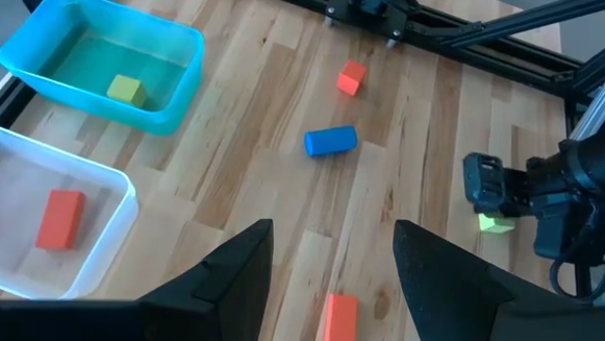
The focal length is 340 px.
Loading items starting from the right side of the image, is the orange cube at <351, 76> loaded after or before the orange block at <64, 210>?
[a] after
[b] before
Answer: [b]
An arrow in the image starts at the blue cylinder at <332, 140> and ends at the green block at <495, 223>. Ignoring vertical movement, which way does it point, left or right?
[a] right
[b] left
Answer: [a]
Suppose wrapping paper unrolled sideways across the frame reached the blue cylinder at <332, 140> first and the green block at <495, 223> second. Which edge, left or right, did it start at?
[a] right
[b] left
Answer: [b]
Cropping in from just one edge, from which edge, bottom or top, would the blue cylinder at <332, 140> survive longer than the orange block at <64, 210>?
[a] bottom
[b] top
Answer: [a]
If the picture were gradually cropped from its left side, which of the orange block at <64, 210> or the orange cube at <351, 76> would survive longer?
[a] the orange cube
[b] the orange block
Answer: [a]
